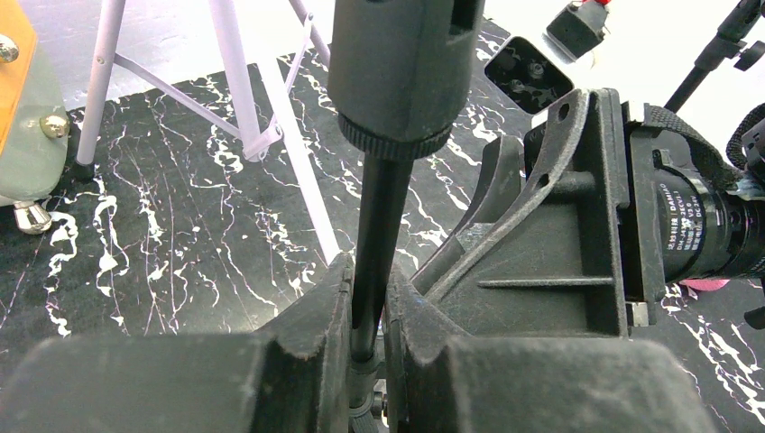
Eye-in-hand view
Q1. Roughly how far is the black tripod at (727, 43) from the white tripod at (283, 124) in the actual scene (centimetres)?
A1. 44.2

